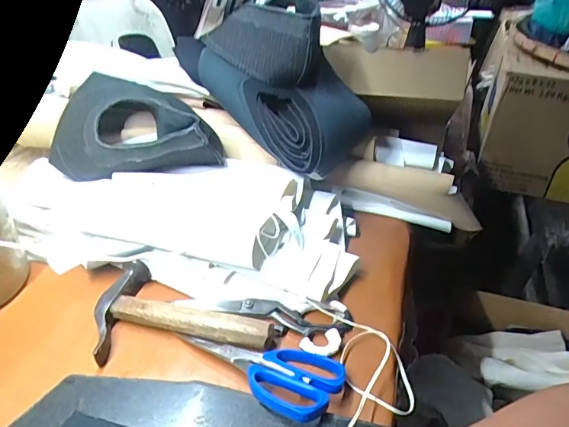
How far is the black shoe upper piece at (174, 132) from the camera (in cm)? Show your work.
Edge pixels: (49, 161), (221, 142)
Actual size ≈ 23.4 cm
Apparent size = √((221 − 49)² + (161 − 142)²) = 173 px
Focal length ≈ 460 px
Depth = focal length × actual size / apparent size = 460 × 23.4 / 173 = 62.2 cm
